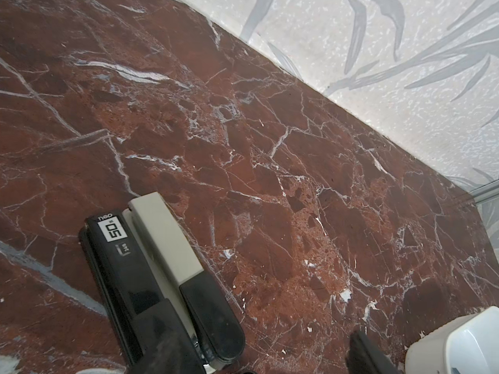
Operator: My camera shows the tub at x=429, y=353; should I move up or down in this frame to point straight at it? Answer in JSON.
Robot: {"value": "down"}
Operator: Should the jaws be shifted right to match up with the tub at x=429, y=353? Answer in JSON.
Robot: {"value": true}
Operator: Forward gap along the approach axis between gripper tips and the tub at x=429, y=353? Answer in centimeters. Round it. Answer in JSON.
Robot: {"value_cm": 15}
